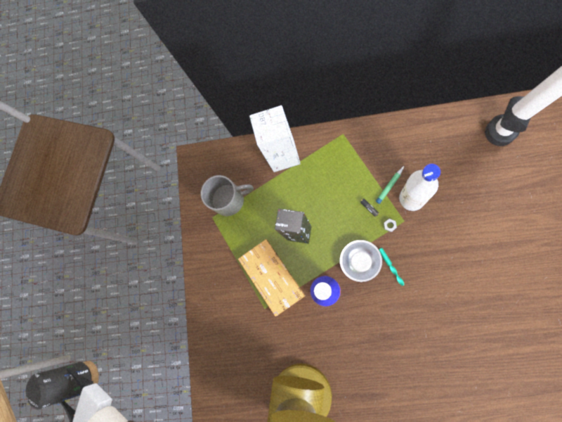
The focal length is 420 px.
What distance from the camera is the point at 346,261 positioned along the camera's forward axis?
3.230 feet

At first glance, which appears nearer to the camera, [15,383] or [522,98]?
[522,98]

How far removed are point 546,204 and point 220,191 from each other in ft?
2.510

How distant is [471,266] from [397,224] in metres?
0.186

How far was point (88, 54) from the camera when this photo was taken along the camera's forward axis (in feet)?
7.582

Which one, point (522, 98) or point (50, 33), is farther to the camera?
point (50, 33)

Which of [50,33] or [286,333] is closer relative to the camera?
[286,333]

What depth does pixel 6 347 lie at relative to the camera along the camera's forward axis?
2.073 m

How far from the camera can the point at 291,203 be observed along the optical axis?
1.038 m

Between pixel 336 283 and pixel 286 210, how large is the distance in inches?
7.00

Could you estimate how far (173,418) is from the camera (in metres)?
1.891

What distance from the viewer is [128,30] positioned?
2.299m

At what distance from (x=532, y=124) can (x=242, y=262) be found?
0.758 metres

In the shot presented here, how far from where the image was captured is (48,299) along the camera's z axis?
2.084 metres

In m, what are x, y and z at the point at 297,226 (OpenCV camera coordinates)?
(0.032, 0.030, 0.823)

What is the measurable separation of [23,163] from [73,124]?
257 millimetres

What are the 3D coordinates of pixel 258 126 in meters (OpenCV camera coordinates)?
(-0.047, -0.173, 0.865)

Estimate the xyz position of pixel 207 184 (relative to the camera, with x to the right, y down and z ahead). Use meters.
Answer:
(-0.175, -0.063, 1.004)

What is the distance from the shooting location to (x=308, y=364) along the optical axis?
0.958 meters

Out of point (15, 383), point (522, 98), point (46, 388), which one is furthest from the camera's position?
point (15, 383)

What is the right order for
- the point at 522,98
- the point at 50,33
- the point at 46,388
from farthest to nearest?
the point at 50,33 → the point at 522,98 → the point at 46,388

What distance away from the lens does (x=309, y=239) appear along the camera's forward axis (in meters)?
1.010

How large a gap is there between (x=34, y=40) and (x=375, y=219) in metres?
2.344
